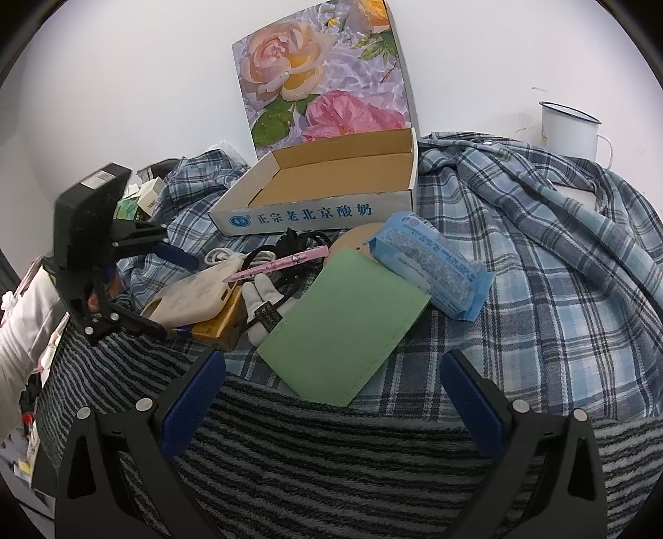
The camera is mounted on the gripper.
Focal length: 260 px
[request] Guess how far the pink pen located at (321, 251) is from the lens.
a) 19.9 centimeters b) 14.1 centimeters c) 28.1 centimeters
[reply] a
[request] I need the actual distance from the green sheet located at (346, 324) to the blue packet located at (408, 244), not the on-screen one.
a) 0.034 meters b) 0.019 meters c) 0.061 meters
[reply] c
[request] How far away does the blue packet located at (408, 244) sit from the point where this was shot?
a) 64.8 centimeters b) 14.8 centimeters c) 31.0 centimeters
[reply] b
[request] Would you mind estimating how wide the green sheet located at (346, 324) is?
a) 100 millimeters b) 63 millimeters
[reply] b
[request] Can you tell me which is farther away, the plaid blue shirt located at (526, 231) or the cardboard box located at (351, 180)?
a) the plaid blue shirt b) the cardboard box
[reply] b
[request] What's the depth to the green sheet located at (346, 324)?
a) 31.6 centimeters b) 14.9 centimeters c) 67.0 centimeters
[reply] b
